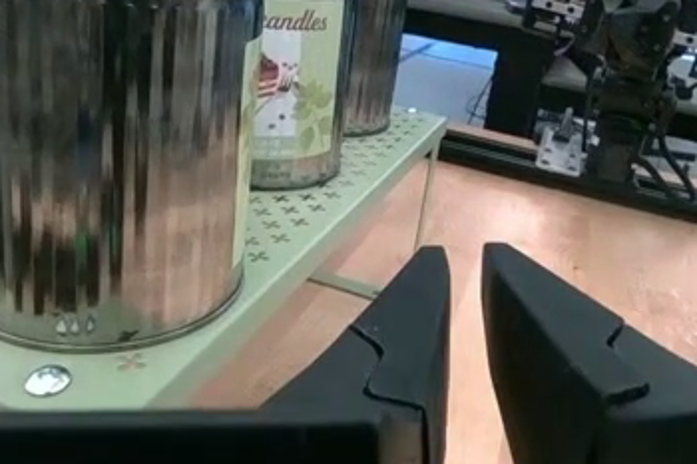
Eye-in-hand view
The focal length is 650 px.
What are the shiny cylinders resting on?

They are resting on a pale green rack with small cross-shaped holes.

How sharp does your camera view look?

Slightly soft and blurry

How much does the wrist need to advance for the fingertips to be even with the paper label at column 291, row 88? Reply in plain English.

Roughly 15.4 cm ahead of the tips.

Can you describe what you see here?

Shiny metal cans stand on a pale green metal rack over a wooden surface, with my black gripper fingers in front and some dark robotic equipment in the background.

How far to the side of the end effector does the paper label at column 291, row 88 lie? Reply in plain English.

That's 5.4 cm to the left.

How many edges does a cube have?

12 edges

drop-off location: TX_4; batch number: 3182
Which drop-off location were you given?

The drop-off location is TX_4.

